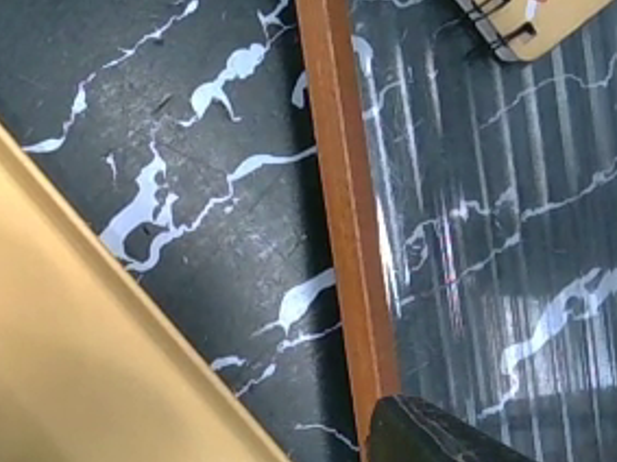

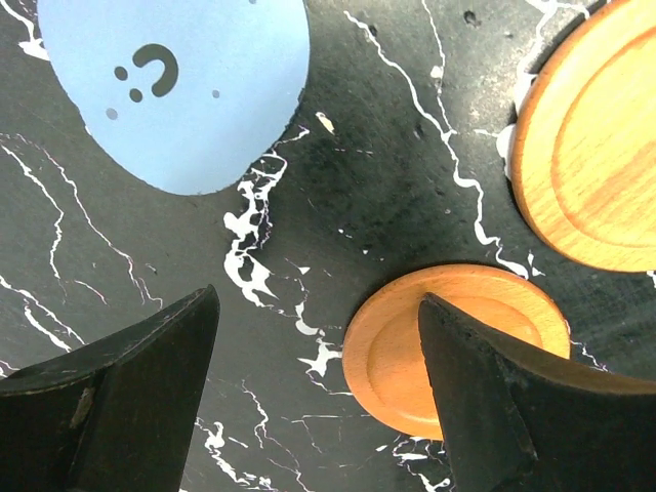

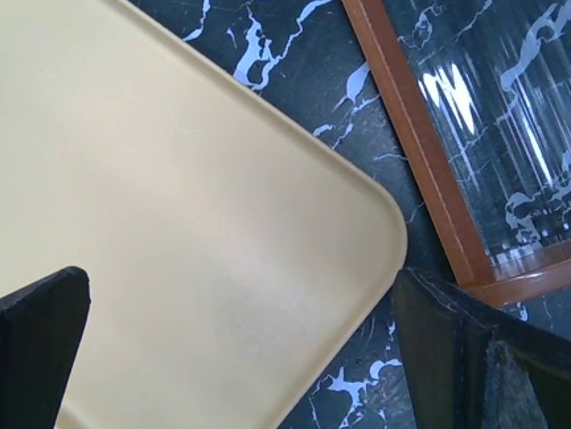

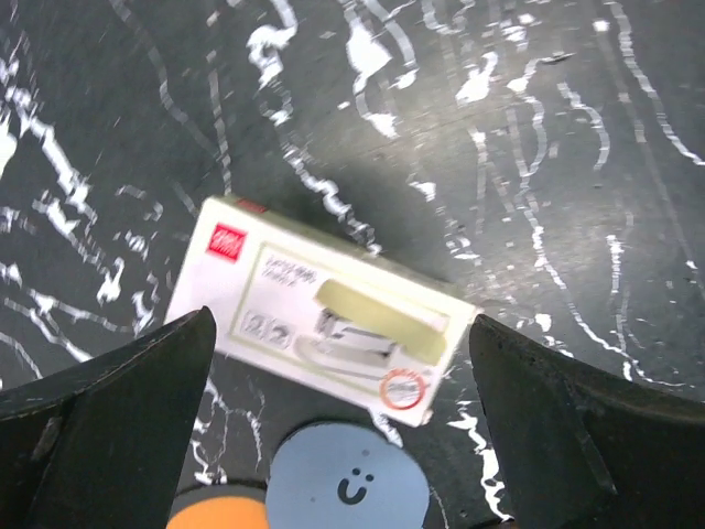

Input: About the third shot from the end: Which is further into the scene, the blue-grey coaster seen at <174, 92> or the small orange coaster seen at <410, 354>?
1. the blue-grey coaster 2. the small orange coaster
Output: 2. the small orange coaster
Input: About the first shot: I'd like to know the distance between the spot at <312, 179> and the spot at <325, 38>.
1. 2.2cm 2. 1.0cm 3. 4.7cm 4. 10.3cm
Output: 3. 4.7cm
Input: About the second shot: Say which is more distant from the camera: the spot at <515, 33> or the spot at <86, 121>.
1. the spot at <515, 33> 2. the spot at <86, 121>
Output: 2. the spot at <86, 121>
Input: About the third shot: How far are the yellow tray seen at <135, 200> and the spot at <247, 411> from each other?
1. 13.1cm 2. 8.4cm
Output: 1. 13.1cm
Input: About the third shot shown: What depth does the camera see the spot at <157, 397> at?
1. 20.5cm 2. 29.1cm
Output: 2. 29.1cm
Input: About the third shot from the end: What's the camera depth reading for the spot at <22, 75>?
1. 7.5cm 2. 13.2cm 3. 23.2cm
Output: 2. 13.2cm
